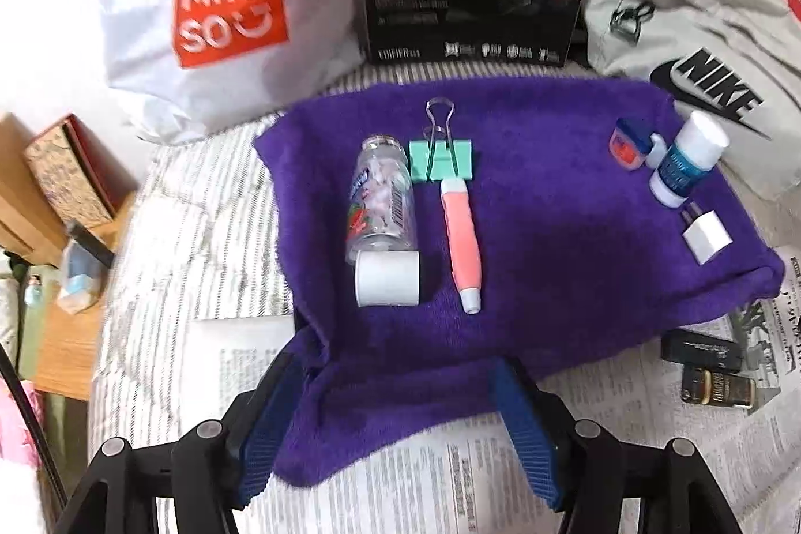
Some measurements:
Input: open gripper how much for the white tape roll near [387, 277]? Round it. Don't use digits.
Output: three centimetres
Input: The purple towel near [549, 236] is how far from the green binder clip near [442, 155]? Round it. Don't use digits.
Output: nine centimetres
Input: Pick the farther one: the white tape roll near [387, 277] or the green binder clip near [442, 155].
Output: the green binder clip
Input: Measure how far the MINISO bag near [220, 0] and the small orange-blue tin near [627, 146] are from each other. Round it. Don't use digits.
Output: thirty-one centimetres
